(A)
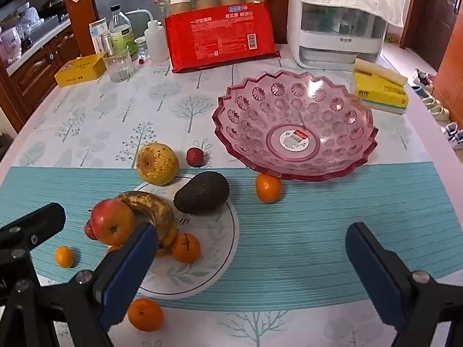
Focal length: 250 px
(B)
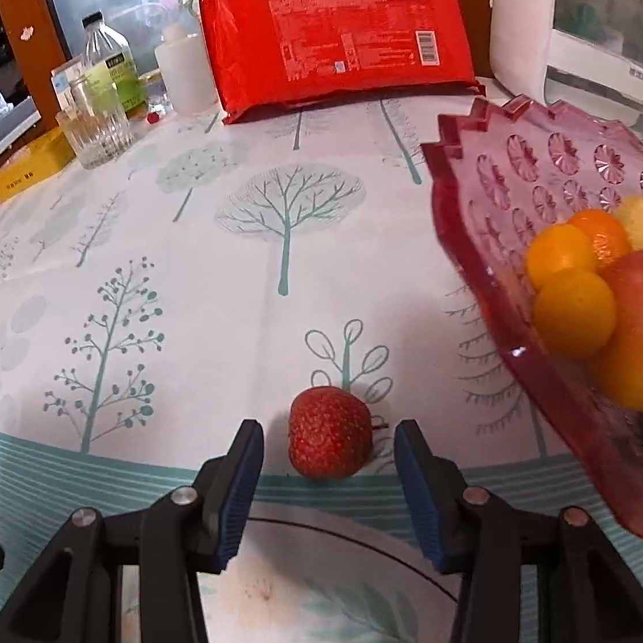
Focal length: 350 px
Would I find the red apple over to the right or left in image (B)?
right

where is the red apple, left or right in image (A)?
left

